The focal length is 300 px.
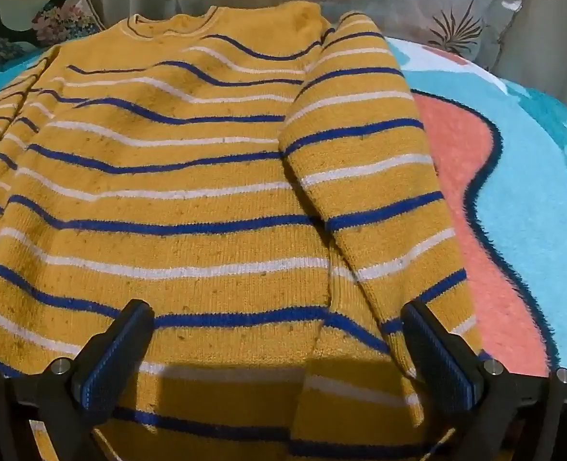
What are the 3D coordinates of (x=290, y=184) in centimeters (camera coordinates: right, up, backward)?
(0.3, 2.0, -12.8)

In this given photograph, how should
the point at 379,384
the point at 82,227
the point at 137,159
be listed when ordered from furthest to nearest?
1. the point at 137,159
2. the point at 82,227
3. the point at 379,384

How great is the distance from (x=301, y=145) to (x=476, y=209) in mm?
101

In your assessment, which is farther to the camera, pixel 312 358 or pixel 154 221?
pixel 154 221

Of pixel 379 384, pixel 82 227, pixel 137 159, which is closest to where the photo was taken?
pixel 379 384

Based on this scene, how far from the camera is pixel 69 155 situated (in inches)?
5.06

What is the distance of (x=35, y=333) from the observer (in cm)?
8.5

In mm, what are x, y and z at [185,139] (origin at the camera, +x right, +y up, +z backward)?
(-52, 48, -146)

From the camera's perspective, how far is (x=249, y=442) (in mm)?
76

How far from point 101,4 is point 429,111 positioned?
497 mm

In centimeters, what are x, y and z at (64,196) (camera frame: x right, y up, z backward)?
(-11.2, 1.6, -12.1)

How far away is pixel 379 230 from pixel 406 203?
0.052 feet

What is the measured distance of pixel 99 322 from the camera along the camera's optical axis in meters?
0.092

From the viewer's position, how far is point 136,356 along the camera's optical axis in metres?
0.081

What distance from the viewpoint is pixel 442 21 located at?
266 mm

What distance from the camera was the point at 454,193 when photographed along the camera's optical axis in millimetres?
141

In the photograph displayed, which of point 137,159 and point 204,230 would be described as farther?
point 137,159

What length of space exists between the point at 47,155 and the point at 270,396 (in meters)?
0.163

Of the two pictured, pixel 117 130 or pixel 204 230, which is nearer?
pixel 204 230

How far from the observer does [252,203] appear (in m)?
0.124

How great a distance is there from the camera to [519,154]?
0.167 metres

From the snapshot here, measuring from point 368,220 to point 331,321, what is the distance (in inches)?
1.51

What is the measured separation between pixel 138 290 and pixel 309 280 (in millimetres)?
63
